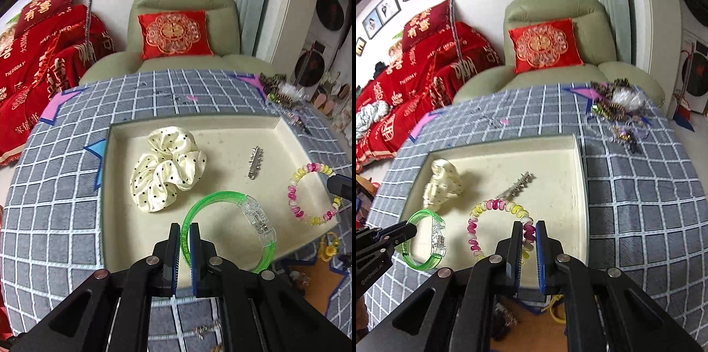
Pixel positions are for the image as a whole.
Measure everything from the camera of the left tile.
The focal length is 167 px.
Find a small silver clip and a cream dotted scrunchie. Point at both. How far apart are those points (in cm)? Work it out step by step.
Small silver clip: at (255, 161), depth ≈ 22.1 cm
Cream dotted scrunchie: at (166, 173), depth ≈ 15.7 cm
Offset in the image plane ≈ 12.0 cm
Depth offset = 22.1 − 15.7 = 6.4 cm
Straight-line distance = √(offset in the image plane² + depth offset²) = √(12.0² + 6.4²) = 13.6 cm
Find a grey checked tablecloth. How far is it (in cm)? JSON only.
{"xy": [56, 195], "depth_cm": 18.7}
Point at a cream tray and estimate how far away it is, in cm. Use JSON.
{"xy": [232, 138], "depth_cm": 25.0}
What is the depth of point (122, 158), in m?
0.216
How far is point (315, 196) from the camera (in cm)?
20.1
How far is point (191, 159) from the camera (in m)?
0.156
